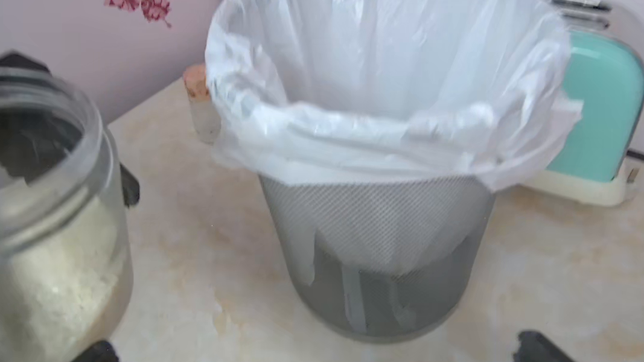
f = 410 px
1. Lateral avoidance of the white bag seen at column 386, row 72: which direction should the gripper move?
left
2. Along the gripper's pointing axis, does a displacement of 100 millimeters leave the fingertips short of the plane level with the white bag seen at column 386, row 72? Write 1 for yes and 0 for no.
1
